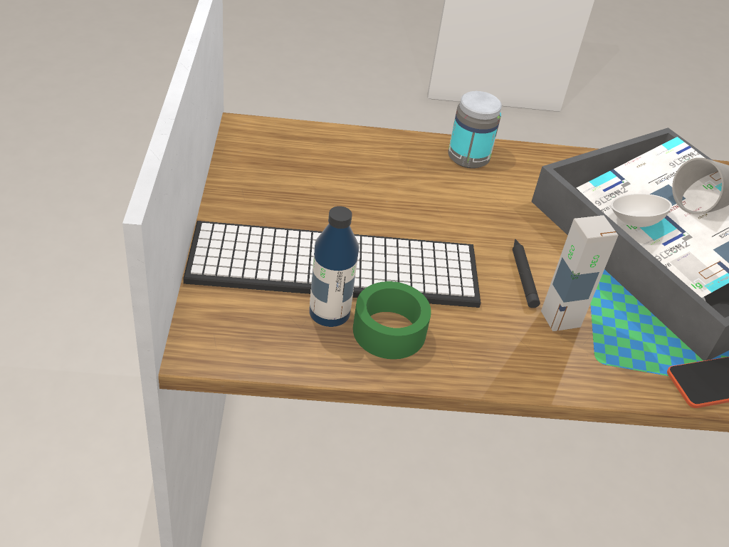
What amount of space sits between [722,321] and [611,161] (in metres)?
0.408

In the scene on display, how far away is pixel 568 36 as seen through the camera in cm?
305.9

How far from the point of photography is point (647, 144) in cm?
151.3

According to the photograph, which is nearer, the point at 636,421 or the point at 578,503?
the point at 636,421

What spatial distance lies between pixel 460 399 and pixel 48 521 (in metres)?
1.136

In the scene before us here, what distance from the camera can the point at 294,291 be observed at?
1236 millimetres

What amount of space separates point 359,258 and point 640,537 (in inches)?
44.40

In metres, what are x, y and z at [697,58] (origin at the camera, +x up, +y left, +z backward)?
(0.945, -1.461, -3.727)

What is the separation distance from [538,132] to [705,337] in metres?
2.047

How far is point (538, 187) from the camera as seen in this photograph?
143.2cm

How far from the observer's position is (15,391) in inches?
81.57

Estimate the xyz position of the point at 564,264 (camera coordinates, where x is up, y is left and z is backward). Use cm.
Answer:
(1.2, -27.8, -118.2)

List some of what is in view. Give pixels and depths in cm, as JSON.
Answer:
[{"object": "jar", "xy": [475, 129], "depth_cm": 144.9}, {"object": "marker", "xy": [525, 275], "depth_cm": 129.5}]

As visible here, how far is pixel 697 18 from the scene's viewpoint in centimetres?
402.4

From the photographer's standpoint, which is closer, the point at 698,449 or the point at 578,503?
the point at 578,503

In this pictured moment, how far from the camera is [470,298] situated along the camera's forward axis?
1250 millimetres

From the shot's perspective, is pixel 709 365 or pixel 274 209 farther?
pixel 274 209

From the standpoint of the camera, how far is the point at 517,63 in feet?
10.283
